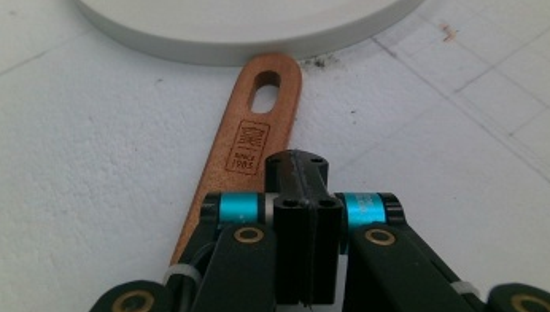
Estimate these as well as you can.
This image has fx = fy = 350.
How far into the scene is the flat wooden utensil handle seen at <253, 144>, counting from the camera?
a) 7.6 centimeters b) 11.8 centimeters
b) 11.8 centimeters
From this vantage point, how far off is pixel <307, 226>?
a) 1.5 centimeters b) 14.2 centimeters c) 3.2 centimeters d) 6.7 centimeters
d) 6.7 centimeters
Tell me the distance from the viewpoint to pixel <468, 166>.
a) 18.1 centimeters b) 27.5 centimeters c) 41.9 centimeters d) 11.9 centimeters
d) 11.9 centimeters
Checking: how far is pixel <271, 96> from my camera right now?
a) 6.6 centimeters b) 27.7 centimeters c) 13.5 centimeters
c) 13.5 centimeters
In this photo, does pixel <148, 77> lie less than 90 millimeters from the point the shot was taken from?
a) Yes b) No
b) No
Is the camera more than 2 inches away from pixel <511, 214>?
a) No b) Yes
b) Yes
